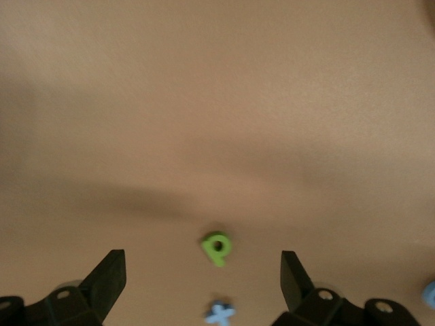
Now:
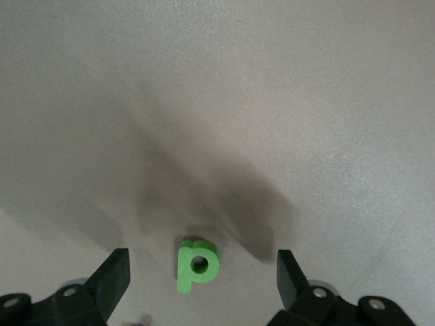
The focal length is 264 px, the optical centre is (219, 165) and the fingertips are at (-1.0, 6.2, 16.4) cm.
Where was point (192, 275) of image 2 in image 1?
[217, 253]
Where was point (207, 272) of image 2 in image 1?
[224, 247]
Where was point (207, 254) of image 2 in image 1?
[217, 238]
